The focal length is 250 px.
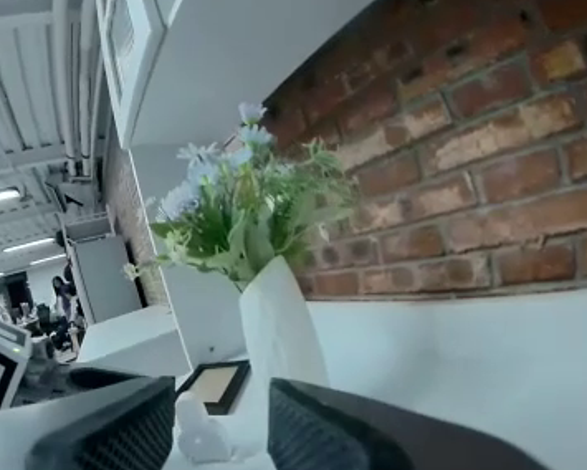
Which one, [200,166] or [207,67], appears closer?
[200,166]

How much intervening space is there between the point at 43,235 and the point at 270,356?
4.33 meters

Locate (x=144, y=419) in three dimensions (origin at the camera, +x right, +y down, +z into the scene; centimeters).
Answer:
(-4.8, 6.5, 6.3)

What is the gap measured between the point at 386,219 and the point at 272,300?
30.5 centimetres

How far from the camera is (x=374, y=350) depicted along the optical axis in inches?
15.55

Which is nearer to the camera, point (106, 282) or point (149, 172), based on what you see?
point (149, 172)

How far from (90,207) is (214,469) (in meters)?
3.73

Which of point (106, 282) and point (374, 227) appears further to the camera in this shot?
point (106, 282)

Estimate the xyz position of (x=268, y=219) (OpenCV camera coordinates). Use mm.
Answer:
(-22, -15, 230)

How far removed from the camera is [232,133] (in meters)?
0.58

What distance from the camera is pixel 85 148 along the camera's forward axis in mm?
1888

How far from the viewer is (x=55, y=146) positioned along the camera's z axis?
1981mm

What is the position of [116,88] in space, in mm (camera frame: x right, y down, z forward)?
(-341, -319, 392)

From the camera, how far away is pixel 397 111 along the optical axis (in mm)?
388

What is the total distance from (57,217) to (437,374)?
4.44 meters

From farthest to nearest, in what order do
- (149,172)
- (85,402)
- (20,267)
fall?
1. (20,267)
2. (149,172)
3. (85,402)

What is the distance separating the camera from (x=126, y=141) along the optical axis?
409 mm

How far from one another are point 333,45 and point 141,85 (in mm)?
345

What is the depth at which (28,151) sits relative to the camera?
175.3cm

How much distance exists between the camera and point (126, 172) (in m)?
1.69

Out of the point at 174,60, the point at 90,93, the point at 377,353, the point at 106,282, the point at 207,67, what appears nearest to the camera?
the point at 174,60

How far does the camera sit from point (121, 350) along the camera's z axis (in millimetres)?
712

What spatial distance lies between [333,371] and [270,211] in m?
0.28
